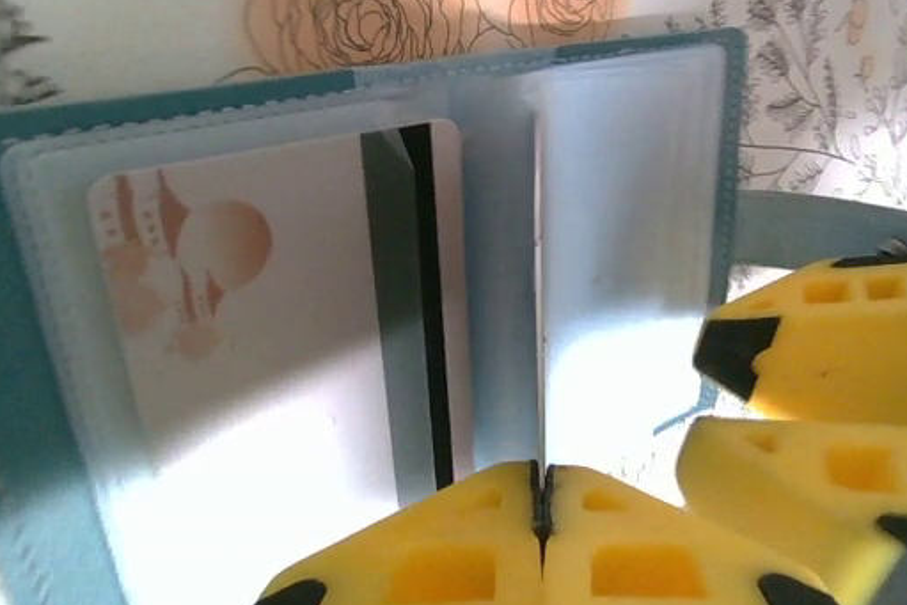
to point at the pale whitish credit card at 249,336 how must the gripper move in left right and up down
1.6 in left; 0.7 in up

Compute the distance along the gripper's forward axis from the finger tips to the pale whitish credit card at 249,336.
0.5 in

